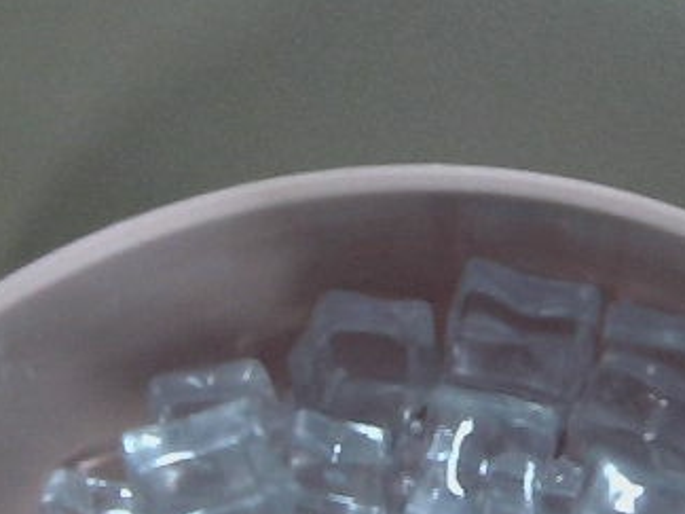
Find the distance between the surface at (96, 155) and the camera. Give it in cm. approximately 22.7cm
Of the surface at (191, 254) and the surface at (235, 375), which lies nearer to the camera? the surface at (191, 254)
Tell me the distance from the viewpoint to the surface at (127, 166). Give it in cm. approximately 22.7cm
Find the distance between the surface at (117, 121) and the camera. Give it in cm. approximately 22.7cm
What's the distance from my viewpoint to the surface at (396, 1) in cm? approximately 22.2cm
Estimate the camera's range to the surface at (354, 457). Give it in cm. approximately 17.3cm
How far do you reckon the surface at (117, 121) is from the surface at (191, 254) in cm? approximately 9.8cm
